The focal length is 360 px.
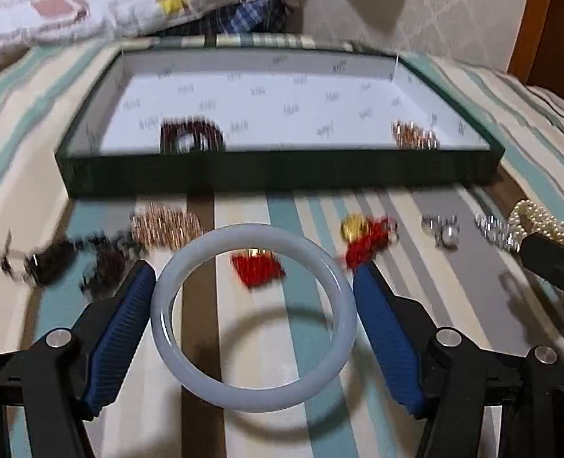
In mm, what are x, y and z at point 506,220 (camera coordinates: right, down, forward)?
(171, -1, 235)

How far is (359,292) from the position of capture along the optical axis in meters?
0.115

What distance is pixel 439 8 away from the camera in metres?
0.770

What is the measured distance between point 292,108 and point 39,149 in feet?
0.746

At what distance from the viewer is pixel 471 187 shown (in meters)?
0.260

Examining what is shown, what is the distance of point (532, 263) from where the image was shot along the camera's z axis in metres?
0.141

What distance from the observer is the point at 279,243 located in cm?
12.9

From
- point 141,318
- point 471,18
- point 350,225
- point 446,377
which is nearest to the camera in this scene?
point 446,377

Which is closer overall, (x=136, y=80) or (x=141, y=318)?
(x=141, y=318)

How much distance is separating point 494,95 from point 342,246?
0.414m

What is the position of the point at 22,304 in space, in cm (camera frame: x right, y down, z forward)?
(-13.0, 4.4, 14.5)

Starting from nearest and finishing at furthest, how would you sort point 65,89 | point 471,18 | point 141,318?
point 141,318 → point 65,89 → point 471,18

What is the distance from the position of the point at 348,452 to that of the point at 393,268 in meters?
0.105

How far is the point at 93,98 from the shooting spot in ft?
0.809

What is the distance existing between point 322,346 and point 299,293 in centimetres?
3.1

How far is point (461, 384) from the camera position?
64 millimetres

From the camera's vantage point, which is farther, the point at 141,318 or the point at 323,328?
the point at 323,328

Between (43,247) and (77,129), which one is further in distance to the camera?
(77,129)

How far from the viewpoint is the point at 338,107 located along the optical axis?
329 mm

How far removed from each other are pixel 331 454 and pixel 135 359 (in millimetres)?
91

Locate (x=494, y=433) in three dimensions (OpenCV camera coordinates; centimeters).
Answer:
(9.9, 9.9, 12.5)

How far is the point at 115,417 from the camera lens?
4.70 inches

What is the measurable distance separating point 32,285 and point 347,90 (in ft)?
1.134
